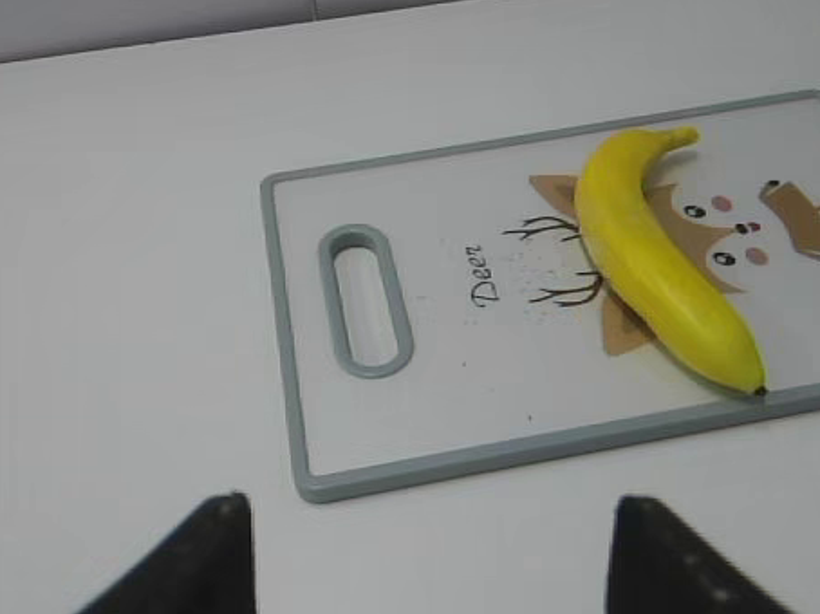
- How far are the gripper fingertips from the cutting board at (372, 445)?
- Approx. 29.0 centimetres.
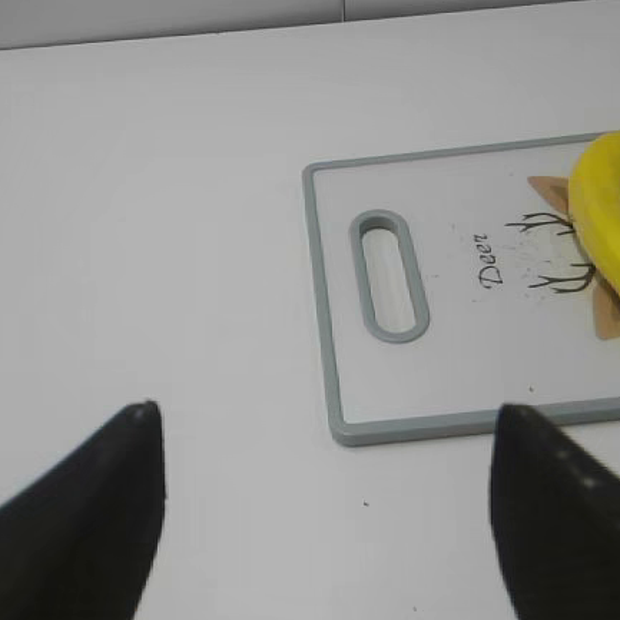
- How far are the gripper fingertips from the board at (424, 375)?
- Approx. 28.8 centimetres.
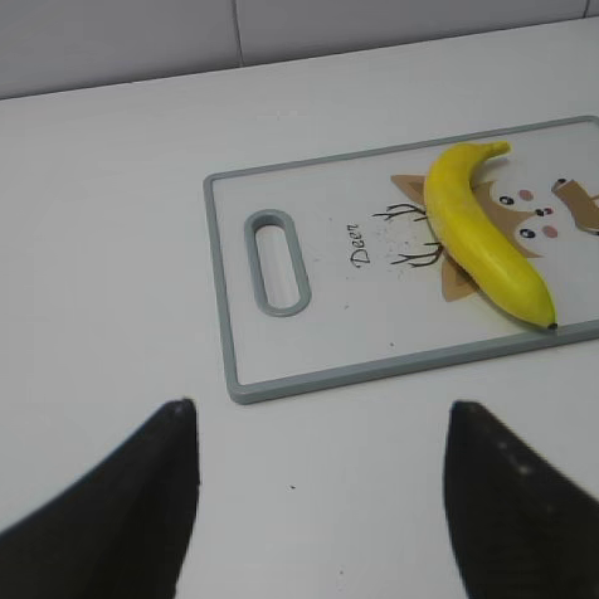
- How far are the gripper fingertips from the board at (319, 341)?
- Approx. 29.9 centimetres.
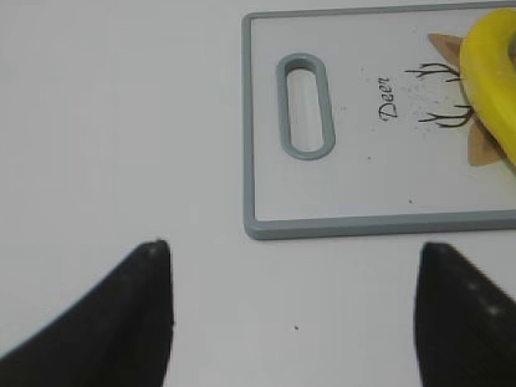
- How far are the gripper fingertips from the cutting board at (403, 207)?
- Approx. 29.9 centimetres.
